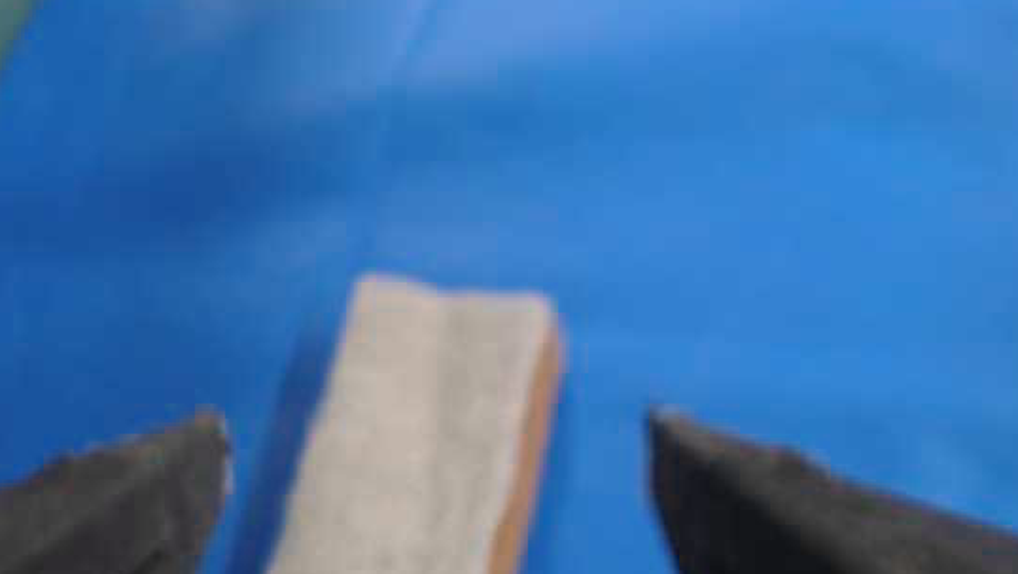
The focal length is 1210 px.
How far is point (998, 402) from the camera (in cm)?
31.0
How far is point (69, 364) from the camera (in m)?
0.359
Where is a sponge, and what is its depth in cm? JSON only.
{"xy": [409, 485], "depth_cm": 27.9}
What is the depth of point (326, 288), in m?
0.362
